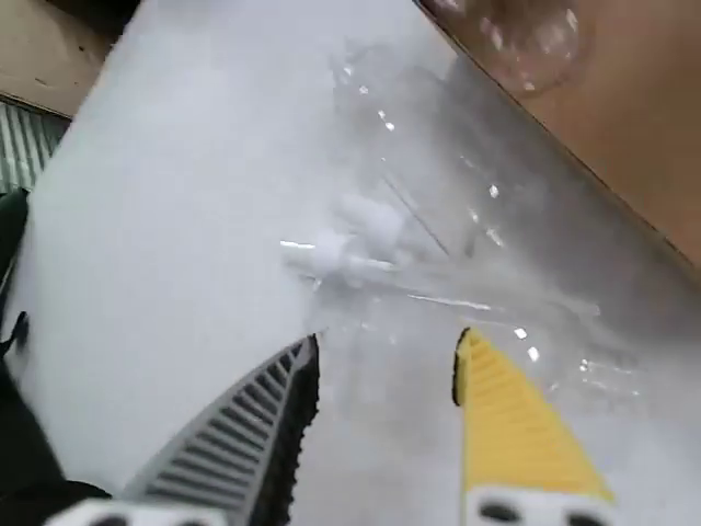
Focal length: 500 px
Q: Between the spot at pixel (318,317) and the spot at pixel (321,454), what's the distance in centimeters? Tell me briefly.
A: That's roughly 5.5 cm.
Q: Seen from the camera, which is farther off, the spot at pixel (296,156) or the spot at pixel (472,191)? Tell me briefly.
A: It's the spot at pixel (296,156).
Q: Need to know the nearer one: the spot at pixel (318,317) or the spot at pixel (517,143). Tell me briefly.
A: The spot at pixel (517,143) is closer.
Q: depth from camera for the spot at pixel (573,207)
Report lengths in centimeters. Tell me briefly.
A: Looks like 16.7 cm.
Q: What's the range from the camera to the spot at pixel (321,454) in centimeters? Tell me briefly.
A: I'd say 20.2 cm.
